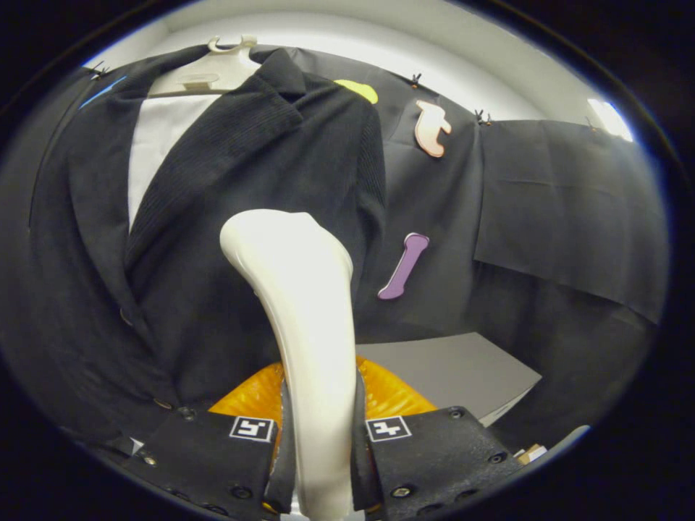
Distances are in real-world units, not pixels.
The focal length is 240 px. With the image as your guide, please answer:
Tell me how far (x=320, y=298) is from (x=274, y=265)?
0.099 ft

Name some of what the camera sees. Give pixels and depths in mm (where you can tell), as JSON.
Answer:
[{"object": "dark jacket", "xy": [190, 231], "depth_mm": 141}, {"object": "grey desk", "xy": [458, 369], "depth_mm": 437}, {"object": "garment steamer", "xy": [299, 304], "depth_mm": 112}, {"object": "pale hanger", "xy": [211, 71]}, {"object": "white shirt panel", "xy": [161, 138], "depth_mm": 125}, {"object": "black cloth wall", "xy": [552, 218]}]

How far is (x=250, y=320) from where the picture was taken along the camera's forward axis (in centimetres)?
17.4

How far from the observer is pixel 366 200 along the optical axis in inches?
8.24

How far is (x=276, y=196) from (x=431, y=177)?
0.751 meters

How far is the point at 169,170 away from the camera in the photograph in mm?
119

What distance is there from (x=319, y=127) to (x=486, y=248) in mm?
865

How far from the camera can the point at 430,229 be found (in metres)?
0.835

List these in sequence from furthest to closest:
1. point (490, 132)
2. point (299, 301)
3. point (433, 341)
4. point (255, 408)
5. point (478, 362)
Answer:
point (490, 132) → point (433, 341) → point (478, 362) → point (299, 301) → point (255, 408)

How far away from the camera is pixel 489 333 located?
32.71 inches

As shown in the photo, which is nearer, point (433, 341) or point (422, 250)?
point (433, 341)

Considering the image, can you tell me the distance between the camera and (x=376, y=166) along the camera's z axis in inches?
8.75

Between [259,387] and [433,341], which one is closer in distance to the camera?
[259,387]

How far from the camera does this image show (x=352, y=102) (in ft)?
0.672

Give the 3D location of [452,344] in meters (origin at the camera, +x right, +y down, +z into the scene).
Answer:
(0.286, 0.252, 0.553)

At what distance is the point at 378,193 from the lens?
8.61 inches

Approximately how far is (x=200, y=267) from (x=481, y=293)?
3.397 feet

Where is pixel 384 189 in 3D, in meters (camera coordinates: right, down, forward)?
(0.038, -0.082, 0.228)
